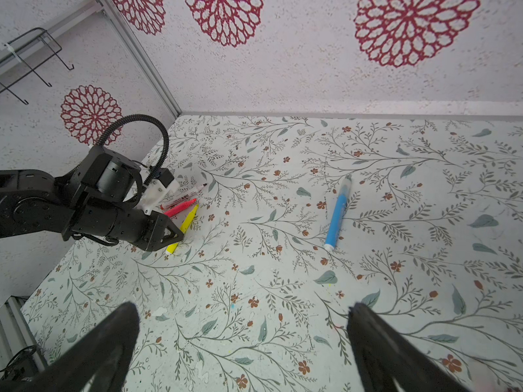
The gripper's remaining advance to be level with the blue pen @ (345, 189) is 0.291 m.
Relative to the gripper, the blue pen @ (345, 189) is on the right.
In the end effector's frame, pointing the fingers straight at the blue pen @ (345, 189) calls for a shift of 0.187 m to the right and 0.090 m down.
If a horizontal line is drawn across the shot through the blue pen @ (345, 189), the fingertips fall below it.
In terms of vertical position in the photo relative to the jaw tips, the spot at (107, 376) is further down.
